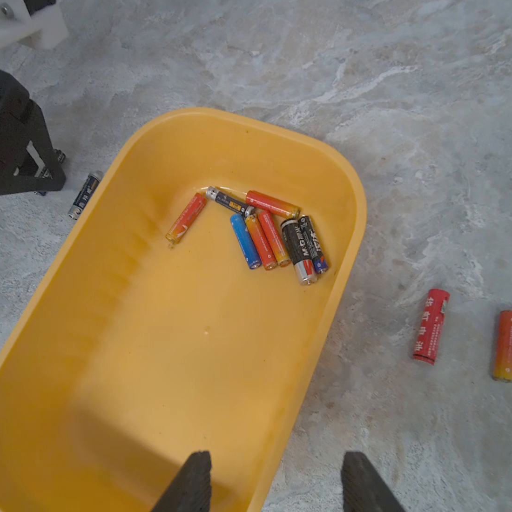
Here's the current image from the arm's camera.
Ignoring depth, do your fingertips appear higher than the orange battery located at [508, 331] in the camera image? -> No.
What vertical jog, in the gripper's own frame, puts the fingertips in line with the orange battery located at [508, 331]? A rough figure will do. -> You'd move 3 centimeters down.
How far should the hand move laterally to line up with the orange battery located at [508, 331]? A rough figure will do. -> Close to 15 centimeters right.
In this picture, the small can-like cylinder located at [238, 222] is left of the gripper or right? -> The answer is left.
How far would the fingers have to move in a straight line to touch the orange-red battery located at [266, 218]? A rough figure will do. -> approx 18 centimeters
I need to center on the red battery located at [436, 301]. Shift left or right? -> My answer: right.
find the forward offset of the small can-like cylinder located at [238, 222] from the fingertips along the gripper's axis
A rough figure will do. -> 18 centimeters along the approach axis.
